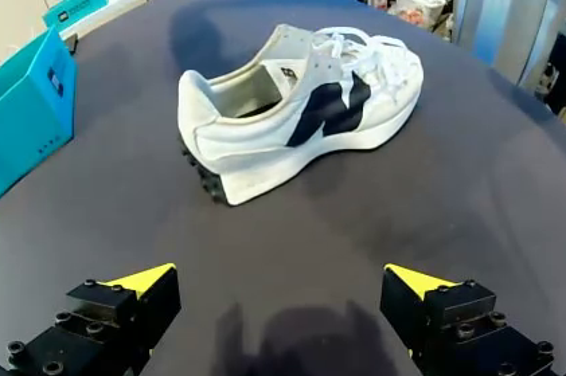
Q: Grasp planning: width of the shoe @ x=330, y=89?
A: 12.7 centimeters.
